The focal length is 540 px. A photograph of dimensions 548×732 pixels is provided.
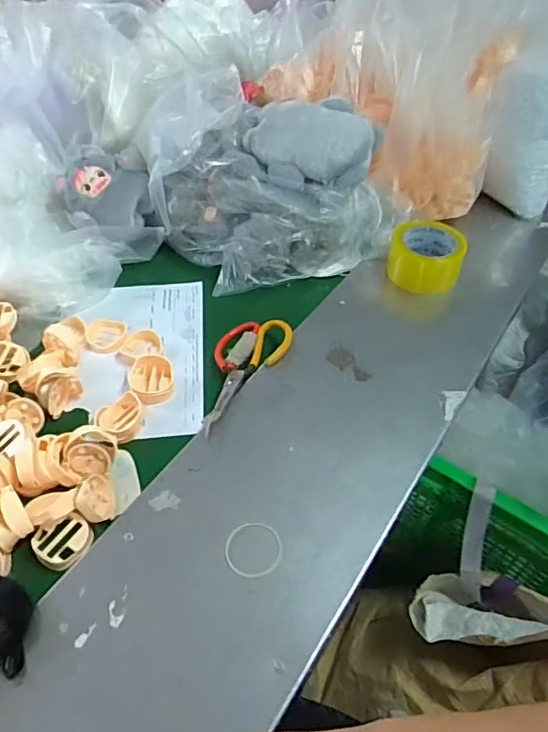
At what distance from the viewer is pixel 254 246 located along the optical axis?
0.820 m

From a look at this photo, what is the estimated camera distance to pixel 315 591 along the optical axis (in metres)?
0.509

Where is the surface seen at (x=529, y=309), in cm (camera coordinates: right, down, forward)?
(57.6, -12.8, 121.9)

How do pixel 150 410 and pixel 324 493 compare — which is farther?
pixel 150 410

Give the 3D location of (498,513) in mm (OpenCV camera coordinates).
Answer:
(326, 215, 787)

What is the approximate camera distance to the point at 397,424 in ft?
2.084

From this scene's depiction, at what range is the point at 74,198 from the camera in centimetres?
89.5

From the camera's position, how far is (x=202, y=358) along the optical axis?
29.51 inches

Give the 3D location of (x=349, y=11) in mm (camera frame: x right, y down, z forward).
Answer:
(125, -587, 896)

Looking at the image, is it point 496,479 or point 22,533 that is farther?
point 496,479

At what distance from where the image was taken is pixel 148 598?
0.507 metres

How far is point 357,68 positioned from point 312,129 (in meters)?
0.129

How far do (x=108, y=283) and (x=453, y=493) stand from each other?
619mm

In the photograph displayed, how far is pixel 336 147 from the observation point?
2.639 feet

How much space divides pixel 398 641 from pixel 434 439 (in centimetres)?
42.8

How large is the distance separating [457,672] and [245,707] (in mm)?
452

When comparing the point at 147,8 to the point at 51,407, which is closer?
the point at 51,407

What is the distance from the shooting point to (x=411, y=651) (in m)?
0.827

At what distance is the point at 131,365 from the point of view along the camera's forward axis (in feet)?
2.336

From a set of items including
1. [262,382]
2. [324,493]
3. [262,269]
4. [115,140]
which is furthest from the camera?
[115,140]

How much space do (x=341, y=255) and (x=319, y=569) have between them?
0.514 m

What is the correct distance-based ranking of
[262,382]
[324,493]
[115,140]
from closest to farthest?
[324,493], [262,382], [115,140]

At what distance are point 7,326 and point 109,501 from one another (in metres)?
0.327
